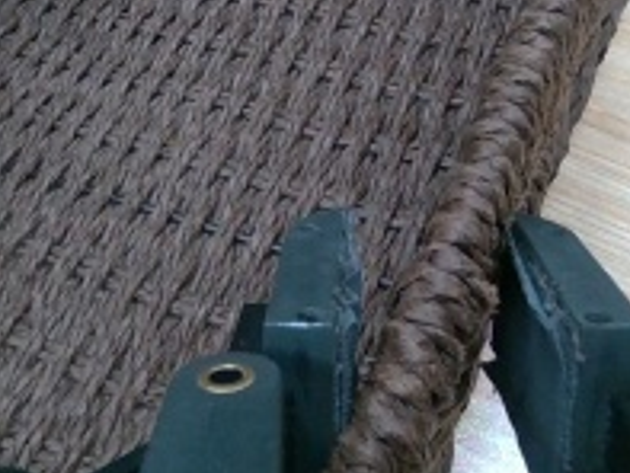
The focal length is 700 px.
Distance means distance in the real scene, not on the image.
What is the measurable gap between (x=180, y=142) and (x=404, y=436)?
0.17 meters

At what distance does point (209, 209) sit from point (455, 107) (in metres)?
0.08

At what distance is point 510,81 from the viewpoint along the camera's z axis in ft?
0.35

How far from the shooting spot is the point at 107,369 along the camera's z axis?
192 mm

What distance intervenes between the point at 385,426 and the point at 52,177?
185mm

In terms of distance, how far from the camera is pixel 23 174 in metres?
0.23

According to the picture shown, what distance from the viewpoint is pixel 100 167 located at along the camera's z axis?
0.23 m

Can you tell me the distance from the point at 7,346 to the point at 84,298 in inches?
0.96

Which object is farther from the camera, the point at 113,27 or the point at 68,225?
the point at 113,27

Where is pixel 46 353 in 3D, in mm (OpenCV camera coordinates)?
(-74, 32, 199)

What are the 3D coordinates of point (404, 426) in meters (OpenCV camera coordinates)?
(0.010, 0.021, 0.077)

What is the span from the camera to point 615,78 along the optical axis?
0.762 ft

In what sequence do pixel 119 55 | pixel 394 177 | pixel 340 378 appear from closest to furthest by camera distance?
pixel 340 378 < pixel 394 177 < pixel 119 55

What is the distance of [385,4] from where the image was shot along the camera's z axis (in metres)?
0.24

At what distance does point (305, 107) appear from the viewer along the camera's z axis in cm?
22.7

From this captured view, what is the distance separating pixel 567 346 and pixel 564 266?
0.01 metres

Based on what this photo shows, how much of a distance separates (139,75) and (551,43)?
0.568 feet

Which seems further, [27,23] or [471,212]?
[27,23]

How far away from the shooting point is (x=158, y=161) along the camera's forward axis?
0.749 ft

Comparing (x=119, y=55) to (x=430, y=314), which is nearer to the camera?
(x=430, y=314)

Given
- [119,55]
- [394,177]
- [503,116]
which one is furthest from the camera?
[119,55]

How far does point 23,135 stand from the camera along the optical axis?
0.24 metres

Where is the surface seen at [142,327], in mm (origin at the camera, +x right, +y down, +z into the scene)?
(-47, 25, 198)
